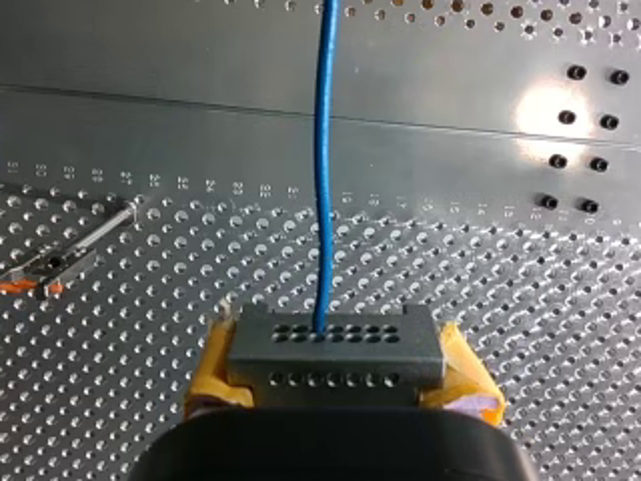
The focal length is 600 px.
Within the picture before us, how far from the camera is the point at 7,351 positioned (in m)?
0.475

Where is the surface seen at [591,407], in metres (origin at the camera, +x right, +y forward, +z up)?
(0.221, 0.488, -0.137)

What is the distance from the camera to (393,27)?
0.408m

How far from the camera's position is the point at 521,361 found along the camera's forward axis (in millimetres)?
477

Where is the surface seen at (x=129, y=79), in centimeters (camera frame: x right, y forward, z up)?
(-13.1, 41.8, 11.0)

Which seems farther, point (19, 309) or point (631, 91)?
point (19, 309)

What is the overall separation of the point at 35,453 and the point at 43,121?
0.274 metres

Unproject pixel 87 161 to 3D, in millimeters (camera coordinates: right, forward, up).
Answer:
(-166, 434, 56)

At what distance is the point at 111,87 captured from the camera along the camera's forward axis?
1.377 feet

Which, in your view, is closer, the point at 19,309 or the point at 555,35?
the point at 555,35

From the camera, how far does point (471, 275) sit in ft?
1.497

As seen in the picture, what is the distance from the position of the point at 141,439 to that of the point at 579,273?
0.376 m

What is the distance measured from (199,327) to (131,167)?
0.431ft

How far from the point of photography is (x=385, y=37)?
0.410 meters

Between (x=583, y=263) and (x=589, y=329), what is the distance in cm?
5.7

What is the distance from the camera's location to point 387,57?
0.413 m

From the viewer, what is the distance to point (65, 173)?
436 millimetres

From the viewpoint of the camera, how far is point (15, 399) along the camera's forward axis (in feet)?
1.598

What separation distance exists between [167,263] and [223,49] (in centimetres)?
16.0

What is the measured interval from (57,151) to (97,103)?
4.6cm

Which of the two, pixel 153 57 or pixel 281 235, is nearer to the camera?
pixel 153 57
